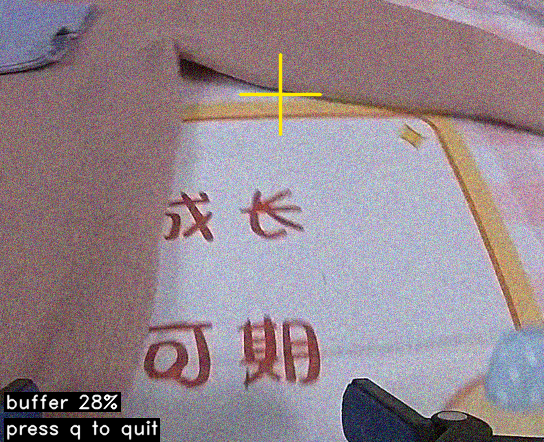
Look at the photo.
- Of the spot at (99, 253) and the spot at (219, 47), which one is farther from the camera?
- the spot at (219, 47)
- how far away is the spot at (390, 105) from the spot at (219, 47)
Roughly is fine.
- 101 mm
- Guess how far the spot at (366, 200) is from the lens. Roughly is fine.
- 238 mm
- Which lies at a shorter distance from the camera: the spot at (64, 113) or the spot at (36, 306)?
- the spot at (36, 306)
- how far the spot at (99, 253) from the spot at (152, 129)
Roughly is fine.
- 73 mm
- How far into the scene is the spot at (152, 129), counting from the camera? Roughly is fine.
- 249 mm
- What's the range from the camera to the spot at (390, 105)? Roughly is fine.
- 282 mm
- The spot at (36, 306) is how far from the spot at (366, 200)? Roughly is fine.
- 143 mm
